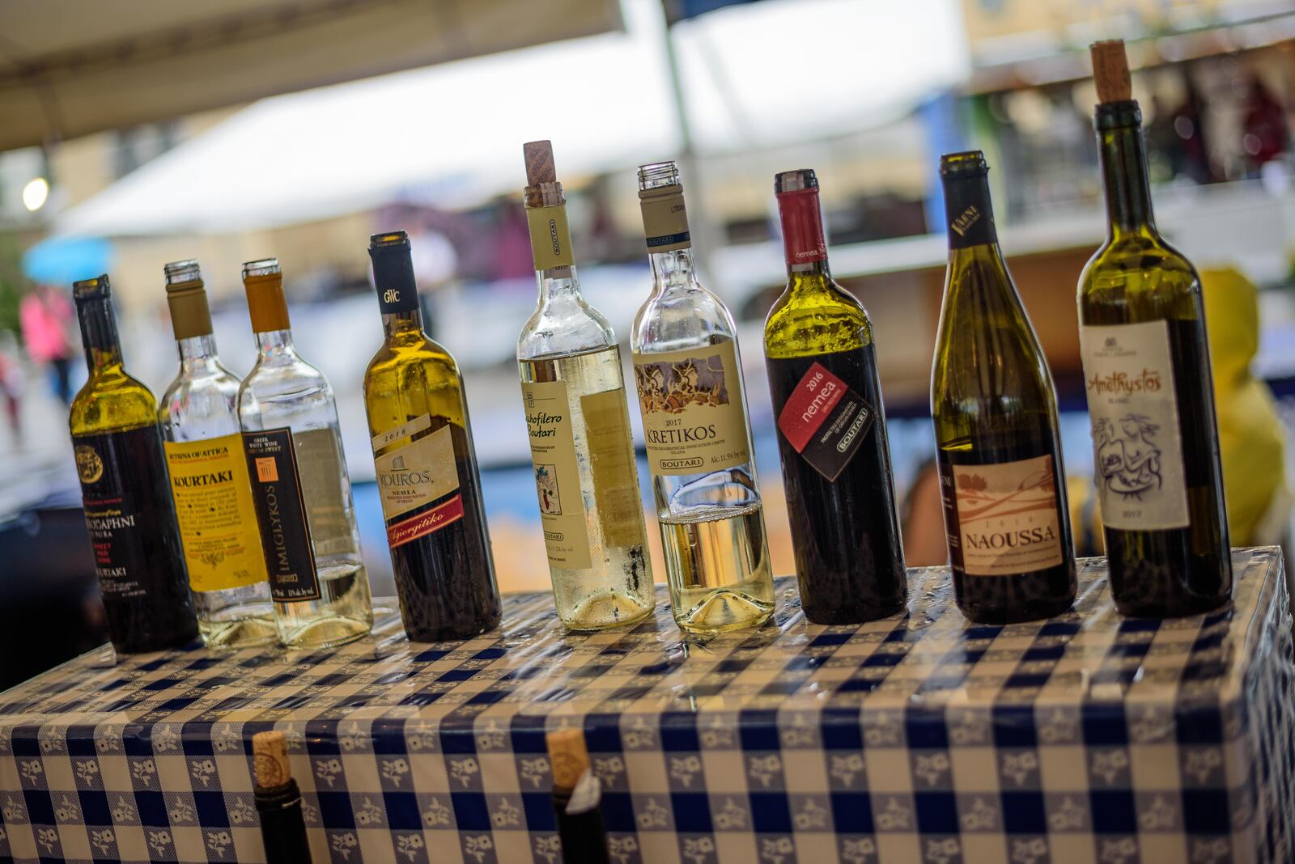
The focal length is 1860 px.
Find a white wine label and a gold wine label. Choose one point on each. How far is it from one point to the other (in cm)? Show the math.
White wine label: at (1136, 425), depth ~ 110.1 cm
Gold wine label: at (557, 473), depth ~ 125.2 cm
Offset across the image ~ 35.1 cm
Depth offset = 125.2 - 110.1 = 15.1 cm
Straight-line distance = sqrt(offset across the image**2 + depth offset**2) = sqrt(35.1**2 + 15.1**2) = 38.2 cm
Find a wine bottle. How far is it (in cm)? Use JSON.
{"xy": [1149, 387], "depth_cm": 109.6}
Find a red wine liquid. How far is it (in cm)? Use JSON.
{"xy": [845, 501], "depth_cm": 118.6}
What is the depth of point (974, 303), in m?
1.186
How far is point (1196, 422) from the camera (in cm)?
110.0
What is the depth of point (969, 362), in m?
1.183
